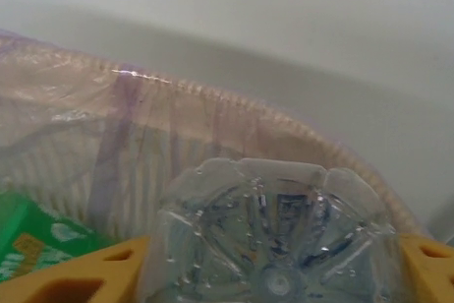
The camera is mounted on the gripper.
* **end effector tip to the bottle at pixel <273, 257> distance:** 1.6 cm.
